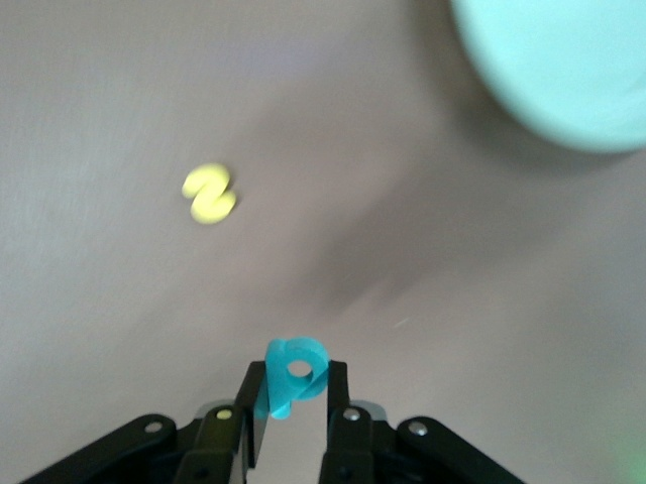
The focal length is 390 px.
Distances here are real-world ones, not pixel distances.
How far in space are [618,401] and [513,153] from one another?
0.686 ft

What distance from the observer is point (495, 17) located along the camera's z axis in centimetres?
18.4

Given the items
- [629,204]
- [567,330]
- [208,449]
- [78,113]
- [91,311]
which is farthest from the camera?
[567,330]

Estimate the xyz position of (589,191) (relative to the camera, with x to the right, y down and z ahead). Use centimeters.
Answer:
(15.8, -3.1, 23.1)

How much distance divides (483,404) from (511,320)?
0.210 feet

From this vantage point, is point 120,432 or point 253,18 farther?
point 253,18

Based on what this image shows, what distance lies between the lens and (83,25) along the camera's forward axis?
0.559ft

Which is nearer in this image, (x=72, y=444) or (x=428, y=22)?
(x=428, y=22)

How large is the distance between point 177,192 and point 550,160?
206 mm

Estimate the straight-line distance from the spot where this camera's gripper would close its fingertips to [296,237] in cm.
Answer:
8.0

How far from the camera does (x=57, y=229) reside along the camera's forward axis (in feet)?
0.630

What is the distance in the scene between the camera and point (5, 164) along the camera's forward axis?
0.181 metres

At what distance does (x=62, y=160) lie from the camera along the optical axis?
0.184 metres

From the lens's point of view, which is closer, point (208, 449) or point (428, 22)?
point (208, 449)

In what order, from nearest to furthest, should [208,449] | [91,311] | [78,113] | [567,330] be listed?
1. [208,449]
2. [78,113]
3. [91,311]
4. [567,330]

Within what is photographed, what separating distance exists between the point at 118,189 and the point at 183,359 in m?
0.100

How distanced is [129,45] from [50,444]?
222 millimetres

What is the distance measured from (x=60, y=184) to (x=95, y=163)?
0.065 ft

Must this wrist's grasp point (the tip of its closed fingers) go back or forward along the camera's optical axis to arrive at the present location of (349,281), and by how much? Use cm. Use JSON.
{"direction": "forward", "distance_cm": 6.0}

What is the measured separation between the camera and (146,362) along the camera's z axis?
219 mm

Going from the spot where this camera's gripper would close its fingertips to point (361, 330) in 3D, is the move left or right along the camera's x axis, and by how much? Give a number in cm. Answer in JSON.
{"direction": "right", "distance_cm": 3.3}

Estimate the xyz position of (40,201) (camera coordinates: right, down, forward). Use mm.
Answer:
(-138, -21, 187)

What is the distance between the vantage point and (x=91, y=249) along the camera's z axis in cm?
19.7

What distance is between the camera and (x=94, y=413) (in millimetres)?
222

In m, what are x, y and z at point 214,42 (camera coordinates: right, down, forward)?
(-0.052, -0.093, 0.180)

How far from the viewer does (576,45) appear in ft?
0.653

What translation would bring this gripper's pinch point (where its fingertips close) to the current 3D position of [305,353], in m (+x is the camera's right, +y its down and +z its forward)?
(0.003, -0.018, -0.014)
